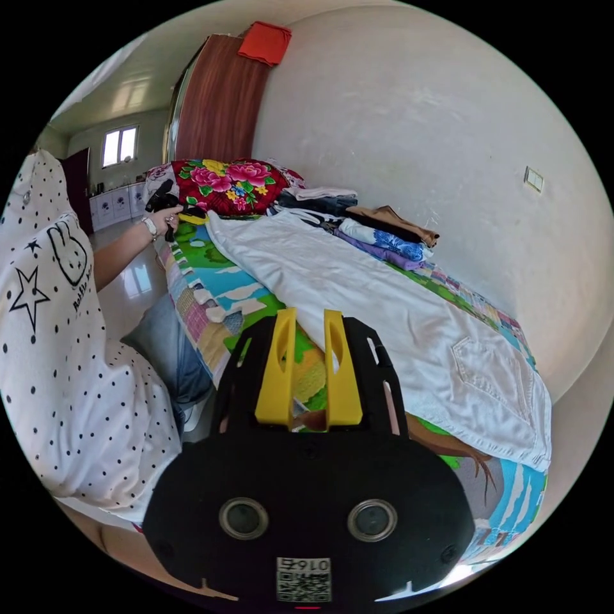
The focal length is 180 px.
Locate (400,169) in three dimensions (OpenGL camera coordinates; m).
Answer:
(0.594, 0.954, -0.869)

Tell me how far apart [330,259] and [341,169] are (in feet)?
3.427

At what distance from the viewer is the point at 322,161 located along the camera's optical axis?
1.131 m

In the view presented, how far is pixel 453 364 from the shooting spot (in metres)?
0.295

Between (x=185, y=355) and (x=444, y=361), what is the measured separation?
0.753m

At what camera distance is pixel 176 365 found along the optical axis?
0.499m

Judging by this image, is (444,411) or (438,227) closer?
(444,411)

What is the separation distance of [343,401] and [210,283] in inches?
17.62

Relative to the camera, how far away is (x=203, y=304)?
357 mm

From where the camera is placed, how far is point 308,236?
77.0 cm

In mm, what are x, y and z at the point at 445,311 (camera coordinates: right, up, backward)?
(408, 9, -456)

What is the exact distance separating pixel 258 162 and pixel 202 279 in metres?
1.289

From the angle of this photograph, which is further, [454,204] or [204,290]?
[454,204]

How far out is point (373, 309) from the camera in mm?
389

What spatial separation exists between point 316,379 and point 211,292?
0.306 meters

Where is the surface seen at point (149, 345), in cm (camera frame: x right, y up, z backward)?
(-50.5, -9.7, -43.4)

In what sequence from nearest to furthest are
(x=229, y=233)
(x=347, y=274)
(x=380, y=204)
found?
1. (x=347, y=274)
2. (x=229, y=233)
3. (x=380, y=204)

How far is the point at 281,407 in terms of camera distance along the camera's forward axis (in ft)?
0.208

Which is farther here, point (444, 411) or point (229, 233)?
point (229, 233)

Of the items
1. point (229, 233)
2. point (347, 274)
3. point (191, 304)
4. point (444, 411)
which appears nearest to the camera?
point (444, 411)

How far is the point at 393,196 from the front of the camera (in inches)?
39.08

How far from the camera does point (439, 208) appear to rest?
856 mm

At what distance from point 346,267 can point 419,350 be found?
0.349 m
